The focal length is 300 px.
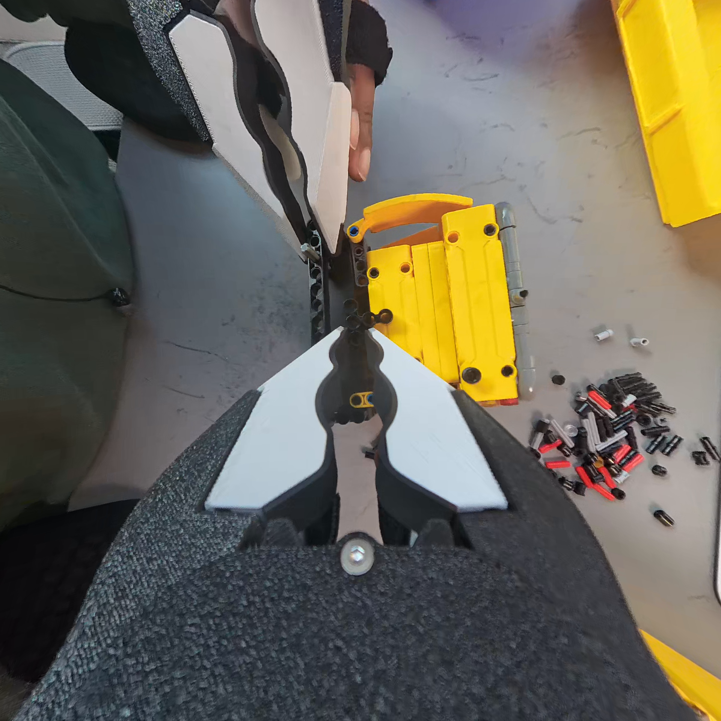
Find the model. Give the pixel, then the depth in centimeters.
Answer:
[448,304], 14.7 centimeters

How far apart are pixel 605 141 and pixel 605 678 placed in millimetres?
307

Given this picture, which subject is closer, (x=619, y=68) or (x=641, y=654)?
(x=641, y=654)

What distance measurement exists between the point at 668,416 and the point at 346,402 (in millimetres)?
238

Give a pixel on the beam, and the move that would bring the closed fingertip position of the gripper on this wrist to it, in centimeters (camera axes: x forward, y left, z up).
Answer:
(317,288), offset (0.0, 2.2, 2.2)

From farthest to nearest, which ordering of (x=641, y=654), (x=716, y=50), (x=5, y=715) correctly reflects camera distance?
(x=5, y=715) → (x=716, y=50) → (x=641, y=654)

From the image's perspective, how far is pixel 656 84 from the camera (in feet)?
0.59

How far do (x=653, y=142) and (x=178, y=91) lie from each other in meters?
0.27

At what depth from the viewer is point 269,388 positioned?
9.5 cm

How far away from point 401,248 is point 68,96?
0.42m

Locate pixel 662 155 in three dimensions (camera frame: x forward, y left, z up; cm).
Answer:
(18.8, -18.7, 12.7)

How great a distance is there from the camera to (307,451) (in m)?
0.07

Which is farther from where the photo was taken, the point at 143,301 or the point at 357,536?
the point at 143,301

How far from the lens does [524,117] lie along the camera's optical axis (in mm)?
225

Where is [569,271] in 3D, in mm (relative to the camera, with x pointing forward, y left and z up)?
(223, -154, 66)

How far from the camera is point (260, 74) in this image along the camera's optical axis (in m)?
0.15

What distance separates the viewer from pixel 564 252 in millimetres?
223

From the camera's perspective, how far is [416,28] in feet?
0.76

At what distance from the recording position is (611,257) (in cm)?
22.0
